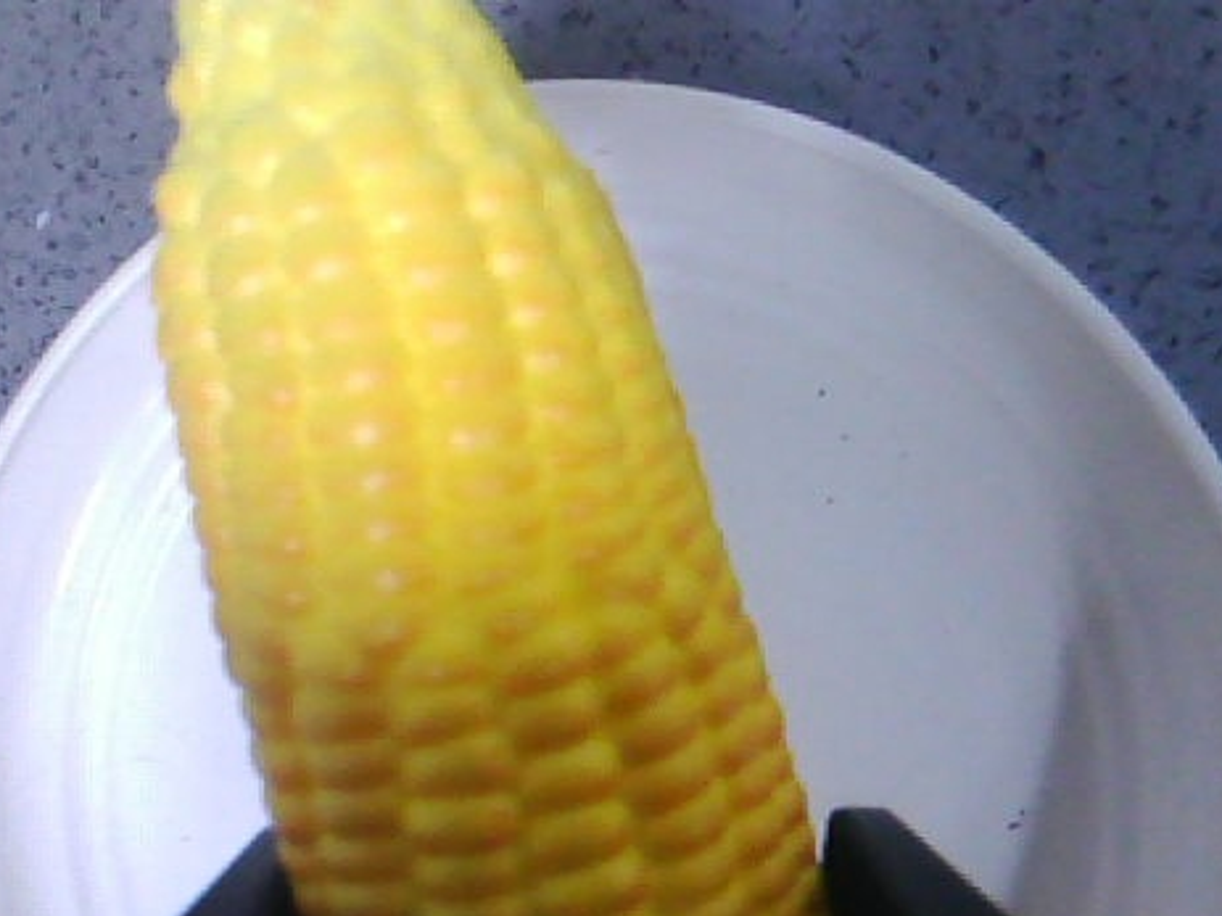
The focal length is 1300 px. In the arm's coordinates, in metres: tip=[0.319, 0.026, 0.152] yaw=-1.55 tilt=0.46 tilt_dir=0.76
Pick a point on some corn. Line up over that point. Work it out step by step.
Corn: pixel (492, 648)
Going straight down, the gripper lands at: (571, 907)
Offset right in the image ≈ 0.001 m
Offset up in the image ≈ 0.027 m
Image right, in the arm's axes = (cos(yaw), sin(yaw)) = (cos(-1.55), sin(-1.55)) = (0.021, -1.000)
Image up, in the arm's axes = (-sin(yaw), cos(yaw)) = (1.000, 0.021)
Move = offset right × image right + offset up × image up = 0.001 × (0.021, -1.000) + 0.027 × (1.000, 0.021) = (0.027, 0.000) m
New position = tip + move = (0.319, 0.026) + (0.027, 0.000) = (0.346, 0.026) m
Length of the move = √(0.027² + 0.000²) = 0.027 m
Lined up to begin with (within 0.02 m)? 0.027 ≥ 0.02, so no
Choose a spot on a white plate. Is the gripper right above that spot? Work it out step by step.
White plate: pixel (1009, 582)
Going straight down, the gripper lands at: (571, 907)
Offset right in the image ≈ 0.040 m
Offset up in the image ≈ 0.029 m
Image right, in the arm's axes = (cos(yaw), sin(yaw)) = (cos(-1.55), sin(-1.55)) = (0.021, -1.000)
Image up, in the arm's axes = (-sin(yaw), cos(yaw)) = (1.000, 0.021)
Move = offset right × image right + offset up × image up = 0.040 × (0.021, -1.000) + 0.029 × (1.000, 0.021) = (0.030, -0.039) m
New position = tip + move = (0.319, 0.026) + (0.030, -0.039) = (0.349, -0.013) m
Length of the move = √(0.030² + (-0.039)²) = 0.049 m
Lined up (within 0.02 m)? 0.049 ≥ 0.02, so no
